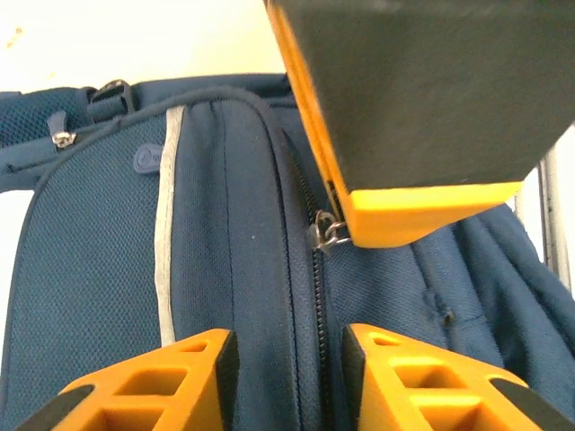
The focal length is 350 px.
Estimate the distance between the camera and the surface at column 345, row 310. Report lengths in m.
0.117 m
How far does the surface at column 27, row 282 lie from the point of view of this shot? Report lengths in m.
0.162 m
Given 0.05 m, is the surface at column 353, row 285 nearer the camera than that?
nope
